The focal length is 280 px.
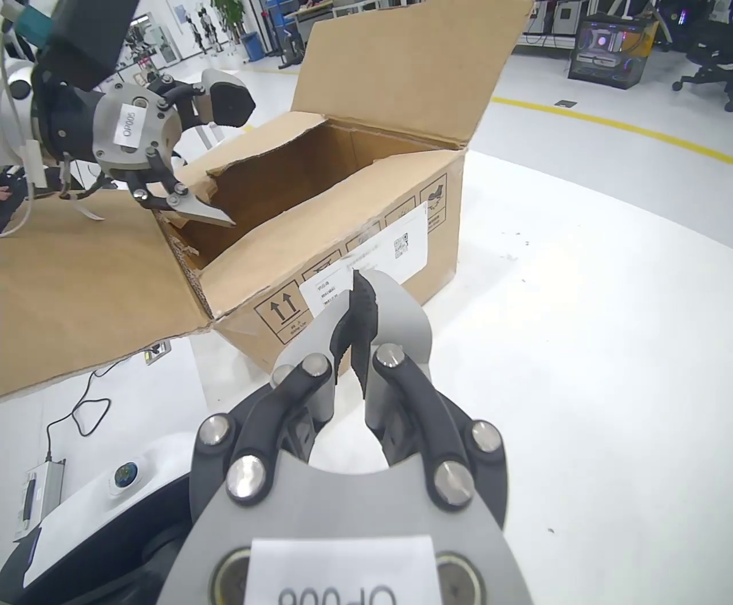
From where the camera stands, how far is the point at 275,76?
4.253 meters

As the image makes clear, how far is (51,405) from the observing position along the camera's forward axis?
46.22 inches

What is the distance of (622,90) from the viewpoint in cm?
170.8

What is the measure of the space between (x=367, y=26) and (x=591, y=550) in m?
0.515

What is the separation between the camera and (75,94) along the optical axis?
18.6 centimetres

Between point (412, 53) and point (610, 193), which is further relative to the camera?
point (610, 193)

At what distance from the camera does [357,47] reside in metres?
0.296

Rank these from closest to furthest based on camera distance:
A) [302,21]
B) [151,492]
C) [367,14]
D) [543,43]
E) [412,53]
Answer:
1. [412,53]
2. [367,14]
3. [151,492]
4. [543,43]
5. [302,21]

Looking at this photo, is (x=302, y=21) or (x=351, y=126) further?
(x=302, y=21)

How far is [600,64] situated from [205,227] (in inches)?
116.18

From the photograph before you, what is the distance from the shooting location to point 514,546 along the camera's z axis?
0.607 feet

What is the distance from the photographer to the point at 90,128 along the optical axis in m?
0.192

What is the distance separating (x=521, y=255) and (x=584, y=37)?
2814mm

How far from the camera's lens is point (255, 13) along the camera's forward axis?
4.830 meters

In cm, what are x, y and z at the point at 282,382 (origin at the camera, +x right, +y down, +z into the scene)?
(-2.1, 2.5, 7.9)

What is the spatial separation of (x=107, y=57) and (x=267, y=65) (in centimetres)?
643.6

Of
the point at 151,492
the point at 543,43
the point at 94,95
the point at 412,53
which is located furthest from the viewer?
the point at 543,43

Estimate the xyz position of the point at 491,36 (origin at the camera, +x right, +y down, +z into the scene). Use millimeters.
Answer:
(109, -204, 198)

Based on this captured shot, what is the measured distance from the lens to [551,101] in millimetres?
1793

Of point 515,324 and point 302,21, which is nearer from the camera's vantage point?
point 515,324

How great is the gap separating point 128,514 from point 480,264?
0.775 metres

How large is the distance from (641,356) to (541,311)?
9.4cm

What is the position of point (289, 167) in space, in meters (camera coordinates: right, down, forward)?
(-0.089, -0.179, 0.379)
